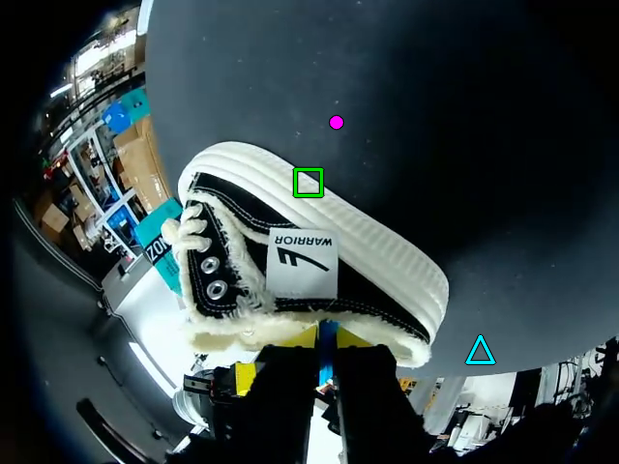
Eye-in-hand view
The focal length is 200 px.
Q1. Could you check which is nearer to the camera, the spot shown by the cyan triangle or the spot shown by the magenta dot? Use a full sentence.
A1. Between the spot shown by the cyan triangle and the spot shown by the magenta dot, the one that comes first in depth is the spot shown by the magenta dot.

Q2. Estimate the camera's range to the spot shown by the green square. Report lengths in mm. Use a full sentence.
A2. The spot shown by the green square lies at roughly 122 mm from the camera.

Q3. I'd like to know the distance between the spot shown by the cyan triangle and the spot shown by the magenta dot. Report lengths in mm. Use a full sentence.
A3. The distance of the spot shown by the cyan triangle from the spot shown by the magenta dot is about 212 mm.

